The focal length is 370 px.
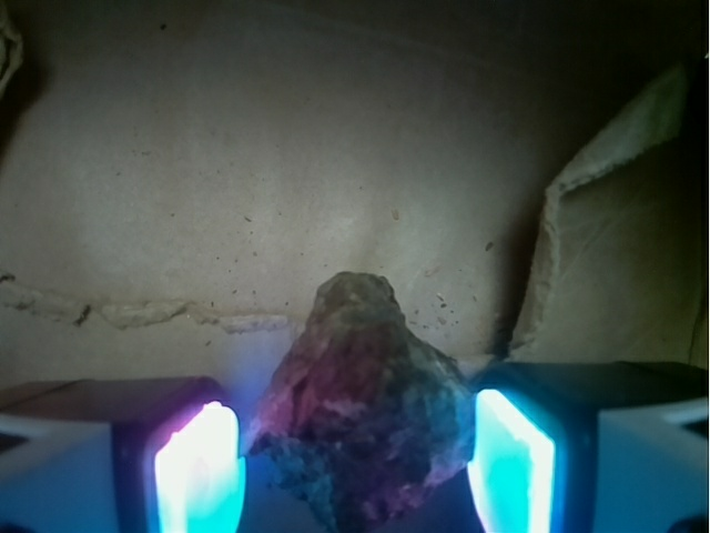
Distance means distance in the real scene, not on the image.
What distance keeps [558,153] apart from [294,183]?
0.066 metres

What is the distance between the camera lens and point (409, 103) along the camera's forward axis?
0.087 meters

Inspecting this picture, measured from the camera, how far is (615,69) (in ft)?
0.287

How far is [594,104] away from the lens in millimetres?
88

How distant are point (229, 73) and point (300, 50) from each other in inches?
0.69

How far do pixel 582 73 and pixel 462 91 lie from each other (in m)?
0.033

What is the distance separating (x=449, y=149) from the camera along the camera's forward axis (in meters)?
0.088

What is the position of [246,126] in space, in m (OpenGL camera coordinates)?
(-0.021, 0.034, -0.085)

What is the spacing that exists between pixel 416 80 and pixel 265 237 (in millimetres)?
52

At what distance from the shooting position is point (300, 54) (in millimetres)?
85

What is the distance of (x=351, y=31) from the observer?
8.5 cm

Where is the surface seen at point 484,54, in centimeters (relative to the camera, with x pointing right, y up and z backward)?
(3.6, 5.3, -8.6)

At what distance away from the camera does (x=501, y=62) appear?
0.087m

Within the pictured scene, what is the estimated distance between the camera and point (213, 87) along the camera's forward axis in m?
0.083

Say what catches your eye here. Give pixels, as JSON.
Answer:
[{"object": "rock", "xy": [362, 428]}]
